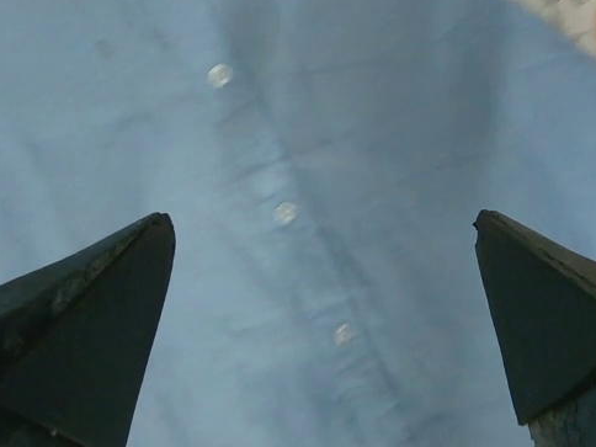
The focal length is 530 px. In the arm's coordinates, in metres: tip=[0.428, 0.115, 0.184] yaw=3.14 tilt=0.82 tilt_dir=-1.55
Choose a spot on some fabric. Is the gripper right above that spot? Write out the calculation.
Fabric: pixel (120, 37)
Where the gripper would land: (335, 170)
Error right in the image ≈ -0.133 m
Error up in the image ≈ 0.084 m
Image right, in the arm's axes = (cos(yaw), sin(yaw)) = (cos(3.14), sin(3.14)) = (-1.000, 0.002)
Image up, in the arm's axes = (-sin(yaw), cos(yaw)) = (-0.002, -1.000)
Move = error right · image right + error up · image up = -0.133 · (-1.000, 0.002) + 0.084 · (-0.002, -1.000) = (0.133, -0.084) m
Goal = tip + move = (0.428, 0.115) + (0.133, -0.084) = (0.561, 0.031) m
Distance to move = √(0.133² + (-0.084)²) = 0.157 m
Lined up (within 0.02 m)? 0.157 ≥ 0.02, so no
